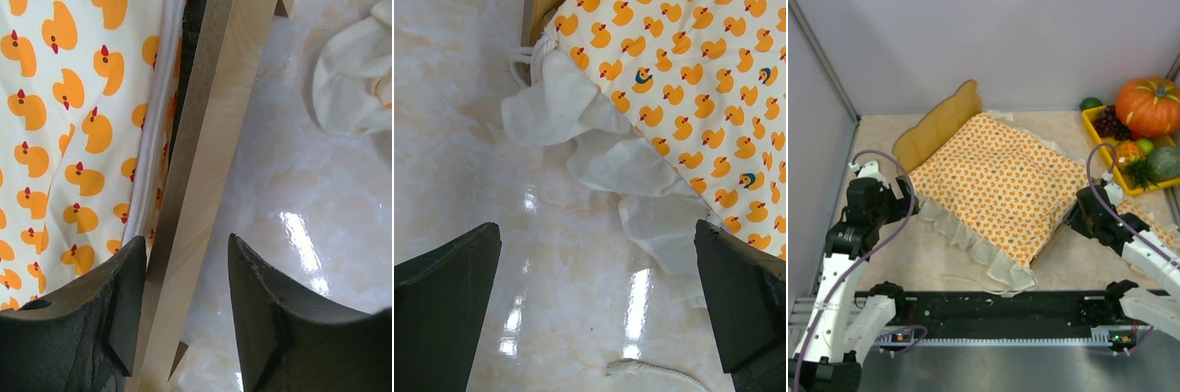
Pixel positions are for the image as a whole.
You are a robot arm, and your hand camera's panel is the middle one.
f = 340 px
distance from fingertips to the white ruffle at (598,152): 0.129 metres
